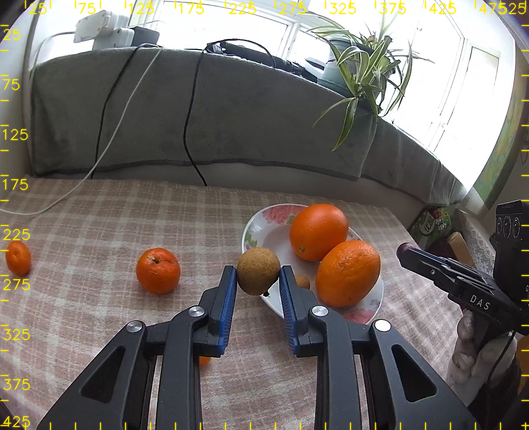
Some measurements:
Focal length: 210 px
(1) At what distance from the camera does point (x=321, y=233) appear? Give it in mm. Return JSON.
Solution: {"value_mm": 214}
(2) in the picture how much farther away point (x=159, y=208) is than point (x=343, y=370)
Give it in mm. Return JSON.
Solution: {"value_mm": 196}
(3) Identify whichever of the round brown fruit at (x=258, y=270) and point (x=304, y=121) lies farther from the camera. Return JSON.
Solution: {"value": "point (x=304, y=121)"}
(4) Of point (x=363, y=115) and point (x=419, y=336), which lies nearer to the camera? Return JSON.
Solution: {"value": "point (x=419, y=336)"}
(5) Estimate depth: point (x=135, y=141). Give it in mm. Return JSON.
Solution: {"value_mm": 260}
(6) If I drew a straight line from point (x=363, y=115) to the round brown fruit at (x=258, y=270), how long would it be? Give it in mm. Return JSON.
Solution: {"value_mm": 360}
